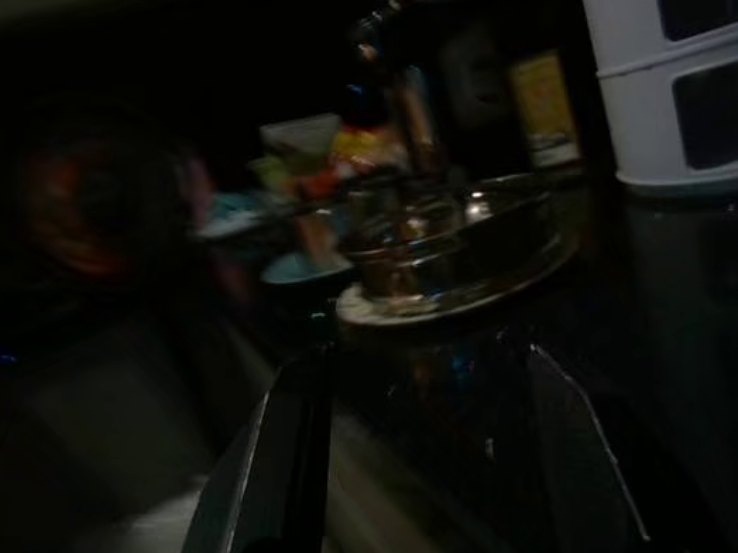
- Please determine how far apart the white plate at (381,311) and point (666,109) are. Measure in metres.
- 0.308m
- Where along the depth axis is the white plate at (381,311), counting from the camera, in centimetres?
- 43.1cm
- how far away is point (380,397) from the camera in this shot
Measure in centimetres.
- 32.5cm
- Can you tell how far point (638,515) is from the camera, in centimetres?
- 6.7cm
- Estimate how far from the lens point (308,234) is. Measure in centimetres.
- 62.3cm
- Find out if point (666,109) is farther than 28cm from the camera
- yes
